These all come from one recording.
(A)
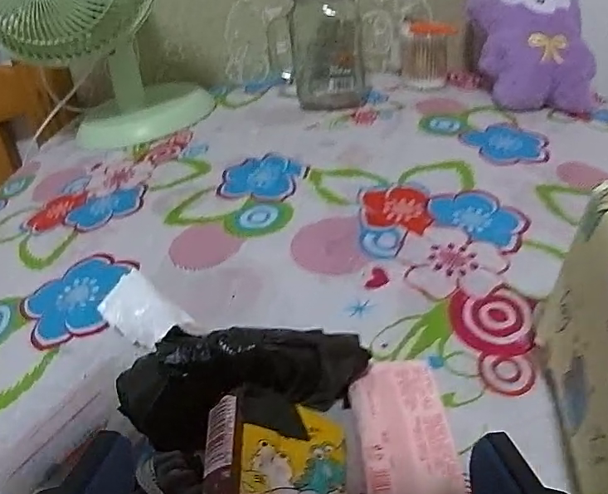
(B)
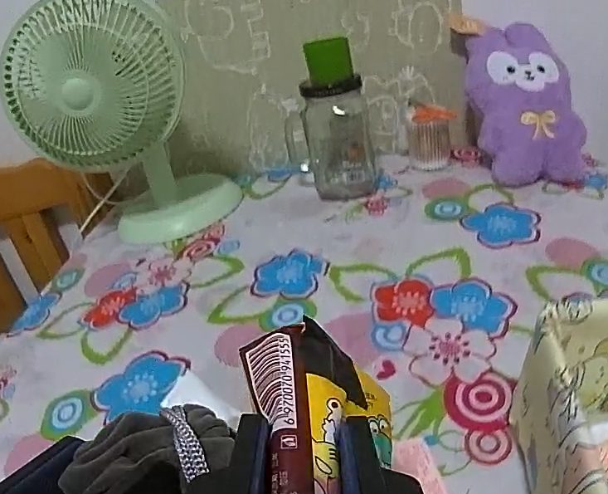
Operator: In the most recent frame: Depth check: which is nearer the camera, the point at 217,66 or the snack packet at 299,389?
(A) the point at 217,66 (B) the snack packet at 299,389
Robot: B
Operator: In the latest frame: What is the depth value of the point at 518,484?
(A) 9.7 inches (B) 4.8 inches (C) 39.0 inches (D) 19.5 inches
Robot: A
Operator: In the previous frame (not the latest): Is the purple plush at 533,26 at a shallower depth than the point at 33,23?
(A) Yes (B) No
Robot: B
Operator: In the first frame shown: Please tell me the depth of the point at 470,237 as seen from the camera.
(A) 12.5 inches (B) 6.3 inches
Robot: A
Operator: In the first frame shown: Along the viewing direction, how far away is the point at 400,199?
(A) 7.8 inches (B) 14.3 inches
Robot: B
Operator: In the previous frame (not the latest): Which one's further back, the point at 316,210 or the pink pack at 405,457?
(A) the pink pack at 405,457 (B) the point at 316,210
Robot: B
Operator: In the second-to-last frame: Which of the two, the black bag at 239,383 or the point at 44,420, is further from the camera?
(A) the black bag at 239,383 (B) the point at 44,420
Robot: B
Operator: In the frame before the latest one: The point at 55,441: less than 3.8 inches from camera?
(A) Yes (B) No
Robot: B
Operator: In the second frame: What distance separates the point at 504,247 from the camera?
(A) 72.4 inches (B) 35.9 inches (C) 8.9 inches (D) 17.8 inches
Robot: D
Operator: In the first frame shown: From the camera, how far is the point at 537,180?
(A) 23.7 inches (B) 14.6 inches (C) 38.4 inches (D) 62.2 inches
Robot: B
